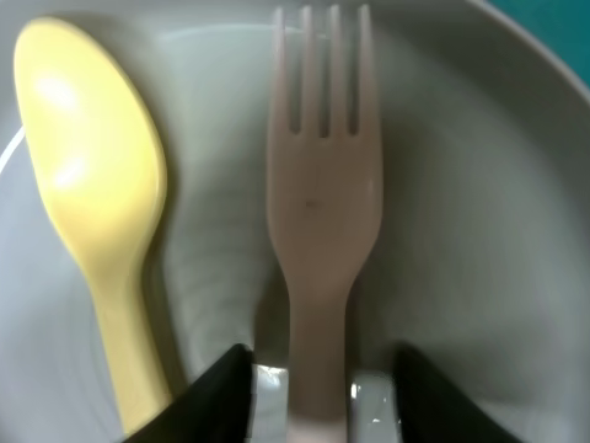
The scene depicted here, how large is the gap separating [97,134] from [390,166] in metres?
0.07

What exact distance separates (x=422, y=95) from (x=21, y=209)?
0.10 metres

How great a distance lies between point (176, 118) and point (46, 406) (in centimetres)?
9.4

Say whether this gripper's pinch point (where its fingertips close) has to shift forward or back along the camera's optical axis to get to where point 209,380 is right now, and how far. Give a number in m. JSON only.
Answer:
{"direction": "back", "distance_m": 0.021}

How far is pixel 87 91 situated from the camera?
0.09 m

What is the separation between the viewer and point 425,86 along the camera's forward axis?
3.26 inches

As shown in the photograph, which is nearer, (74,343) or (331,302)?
(331,302)

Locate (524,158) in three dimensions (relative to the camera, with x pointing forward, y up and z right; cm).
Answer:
(8.1, 1.3, 4.9)

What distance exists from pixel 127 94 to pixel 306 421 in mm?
84

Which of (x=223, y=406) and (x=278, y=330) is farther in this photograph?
(x=278, y=330)

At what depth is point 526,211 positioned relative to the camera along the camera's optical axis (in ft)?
0.27

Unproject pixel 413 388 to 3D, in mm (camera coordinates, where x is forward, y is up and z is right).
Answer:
(73, -31, 22)

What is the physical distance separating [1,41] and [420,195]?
95 millimetres

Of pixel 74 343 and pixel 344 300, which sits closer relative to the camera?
pixel 344 300

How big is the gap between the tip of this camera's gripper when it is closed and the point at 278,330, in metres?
0.01

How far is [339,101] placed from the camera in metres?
0.08

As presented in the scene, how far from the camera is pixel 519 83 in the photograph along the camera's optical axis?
0.08 m

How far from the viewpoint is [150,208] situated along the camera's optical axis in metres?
0.09

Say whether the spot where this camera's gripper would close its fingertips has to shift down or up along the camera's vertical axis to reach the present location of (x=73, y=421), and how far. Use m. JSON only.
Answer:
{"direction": "down", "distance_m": 0.024}

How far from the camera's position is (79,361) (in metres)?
0.12

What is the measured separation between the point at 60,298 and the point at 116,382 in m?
0.03

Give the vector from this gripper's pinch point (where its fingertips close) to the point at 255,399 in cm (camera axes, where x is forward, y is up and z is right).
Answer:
(1.0, -1.2, -1.7)

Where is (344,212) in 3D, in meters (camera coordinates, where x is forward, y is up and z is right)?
(0.086, 0.002, 0.011)

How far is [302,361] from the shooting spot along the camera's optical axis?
3.57 inches

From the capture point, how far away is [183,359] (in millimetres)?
105
